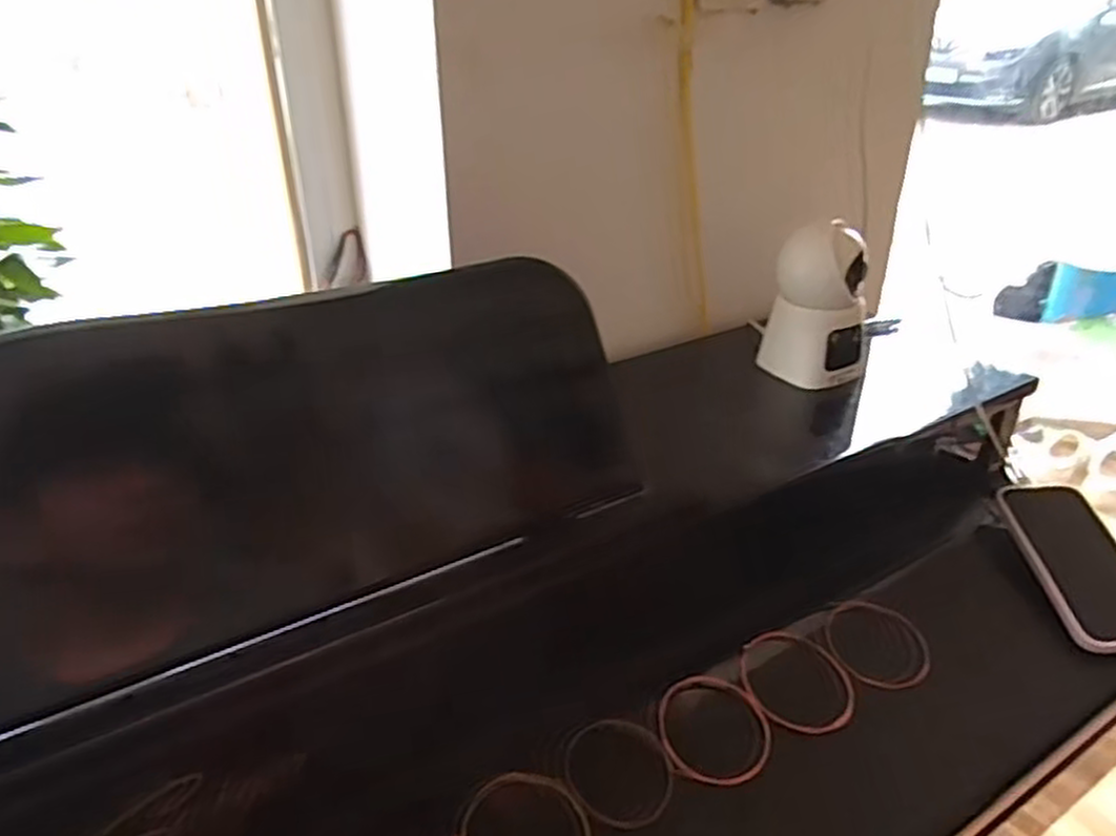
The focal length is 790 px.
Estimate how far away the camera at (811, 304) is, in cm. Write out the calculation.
Edges: (842, 220), (803, 389)
Real size ≈ 14.5 cm
Size in pixels = sqrt((842 - 803)^2 + (389 - 220)^2) = 173 px
Distance from the camera = focal length * real size / size in pixels = 790 * 14.5 / 173 = 66.2 cm
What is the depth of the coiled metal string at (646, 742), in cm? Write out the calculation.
Edges: (619, 718), (619, 830)
Real size ≈ 6.6 cm
Size in pixels = 830 - 718 = 112 px
Distance from the camera = focal length * real size / size in pixels = 790 * 6.6 / 112 = 46.6 cm
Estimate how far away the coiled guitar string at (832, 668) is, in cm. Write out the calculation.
Edges: (740, 682), (853, 682)
Real size ≈ 7.6 cm
Size in pixels = 853 - 740 = 113 px
Distance from the camera = focal length * real size / size in pixels = 790 * 7.6 / 113 = 53.1 cm
